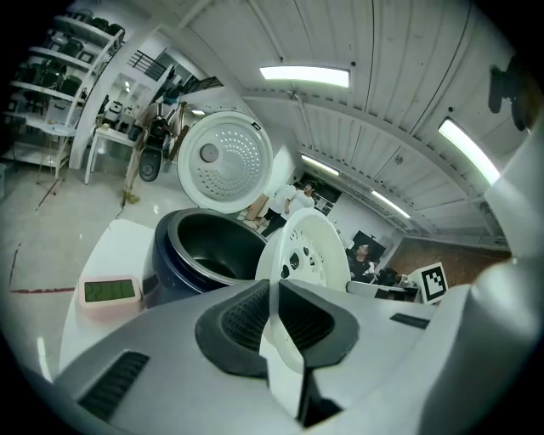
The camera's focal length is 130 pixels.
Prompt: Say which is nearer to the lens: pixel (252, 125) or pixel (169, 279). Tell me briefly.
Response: Pixel (169, 279), by the look of it.

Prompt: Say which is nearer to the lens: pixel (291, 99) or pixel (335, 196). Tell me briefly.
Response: Pixel (291, 99), by the look of it.

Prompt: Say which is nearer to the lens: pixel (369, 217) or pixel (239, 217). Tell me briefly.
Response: Pixel (239, 217), by the look of it.

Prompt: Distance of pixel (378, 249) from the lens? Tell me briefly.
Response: Looks like 12.5 feet.

